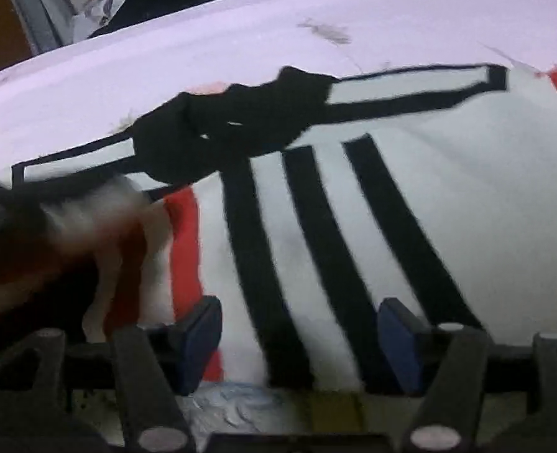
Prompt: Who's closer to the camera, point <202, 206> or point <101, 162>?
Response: point <202, 206>

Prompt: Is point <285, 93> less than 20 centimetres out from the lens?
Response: no

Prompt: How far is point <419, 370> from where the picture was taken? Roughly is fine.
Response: around 9 centimetres

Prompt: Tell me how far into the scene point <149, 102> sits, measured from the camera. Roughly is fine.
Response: around 40 centimetres

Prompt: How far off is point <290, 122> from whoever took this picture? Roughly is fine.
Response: around 31 centimetres

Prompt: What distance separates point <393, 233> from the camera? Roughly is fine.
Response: around 22 centimetres

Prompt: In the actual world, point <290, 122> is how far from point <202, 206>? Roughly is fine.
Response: around 9 centimetres

